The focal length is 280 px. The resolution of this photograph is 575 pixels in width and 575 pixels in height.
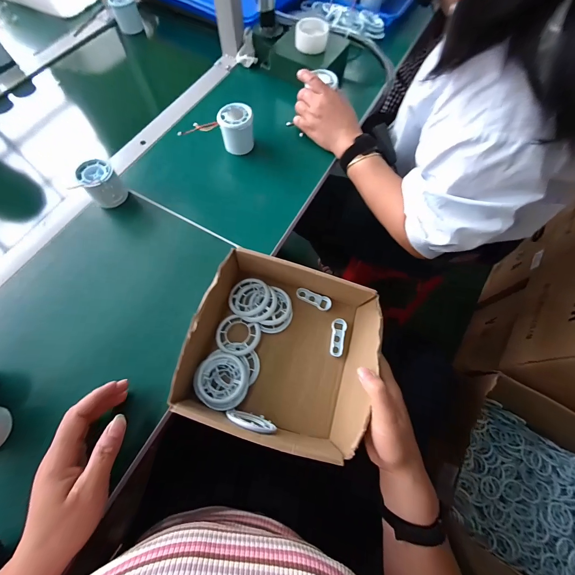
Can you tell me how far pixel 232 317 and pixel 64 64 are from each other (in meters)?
0.810

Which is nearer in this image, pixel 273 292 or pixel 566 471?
pixel 273 292

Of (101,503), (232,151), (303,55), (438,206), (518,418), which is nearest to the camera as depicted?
(101,503)

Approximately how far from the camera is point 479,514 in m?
0.747

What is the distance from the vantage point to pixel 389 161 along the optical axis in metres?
0.484

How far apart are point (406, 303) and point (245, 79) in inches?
32.52

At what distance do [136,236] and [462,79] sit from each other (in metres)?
0.526

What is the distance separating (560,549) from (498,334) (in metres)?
0.558

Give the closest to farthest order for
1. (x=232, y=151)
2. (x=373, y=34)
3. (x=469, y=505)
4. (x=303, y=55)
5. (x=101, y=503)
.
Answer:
(x=101, y=503) → (x=232, y=151) → (x=303, y=55) → (x=373, y=34) → (x=469, y=505)

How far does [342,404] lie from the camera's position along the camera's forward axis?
34.7 cm

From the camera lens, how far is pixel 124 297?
530 mm

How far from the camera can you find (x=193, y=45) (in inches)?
29.56

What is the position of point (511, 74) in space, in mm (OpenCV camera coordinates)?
(224, -212, 275)

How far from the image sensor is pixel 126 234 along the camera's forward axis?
483mm

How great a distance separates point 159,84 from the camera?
0.764m

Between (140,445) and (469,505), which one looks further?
(469,505)

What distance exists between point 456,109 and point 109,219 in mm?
518

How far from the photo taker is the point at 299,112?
1.610ft

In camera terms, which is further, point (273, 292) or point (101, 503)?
point (273, 292)

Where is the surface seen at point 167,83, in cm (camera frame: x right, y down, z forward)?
(-33.8, -57.2, 77.3)

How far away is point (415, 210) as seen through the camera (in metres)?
0.410

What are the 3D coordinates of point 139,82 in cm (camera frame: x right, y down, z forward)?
(-41.1, -57.0, 76.5)

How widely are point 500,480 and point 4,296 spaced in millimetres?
1165
